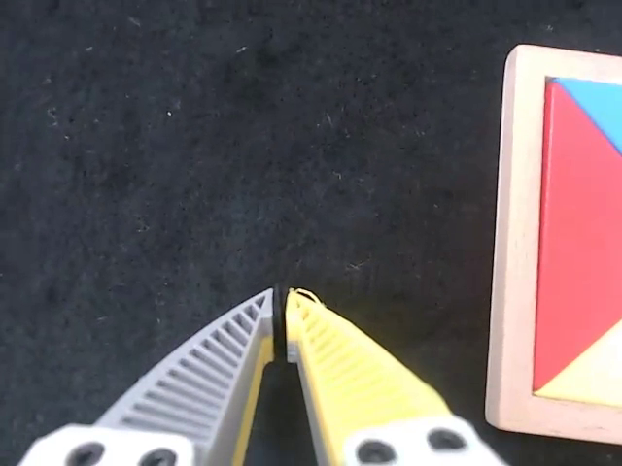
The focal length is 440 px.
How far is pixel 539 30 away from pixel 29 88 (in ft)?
0.556

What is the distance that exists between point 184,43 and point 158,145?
35mm

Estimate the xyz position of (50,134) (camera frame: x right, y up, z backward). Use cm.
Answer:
(-7.9, 2.9, -14.0)

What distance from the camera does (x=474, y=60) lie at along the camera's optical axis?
148 mm

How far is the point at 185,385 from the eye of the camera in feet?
0.287

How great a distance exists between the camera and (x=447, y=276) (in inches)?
5.43

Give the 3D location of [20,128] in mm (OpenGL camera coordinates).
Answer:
(-88, 31, -140)

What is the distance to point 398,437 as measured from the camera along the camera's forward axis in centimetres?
7.1

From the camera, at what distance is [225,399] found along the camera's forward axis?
0.085m

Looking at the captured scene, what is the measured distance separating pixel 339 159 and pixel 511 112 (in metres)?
0.056

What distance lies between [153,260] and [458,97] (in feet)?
0.364

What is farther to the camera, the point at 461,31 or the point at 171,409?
the point at 461,31

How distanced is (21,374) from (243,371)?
7.9 cm

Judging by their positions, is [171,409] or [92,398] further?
[92,398]

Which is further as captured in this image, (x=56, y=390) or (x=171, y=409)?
(x=56, y=390)

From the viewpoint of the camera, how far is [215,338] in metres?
0.106

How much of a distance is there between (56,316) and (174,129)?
0.067m

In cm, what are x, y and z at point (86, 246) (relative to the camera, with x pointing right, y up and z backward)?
(-6.6, -0.6, -13.6)

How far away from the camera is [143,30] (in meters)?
0.146

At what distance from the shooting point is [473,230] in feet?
0.459

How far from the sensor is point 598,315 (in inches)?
5.05
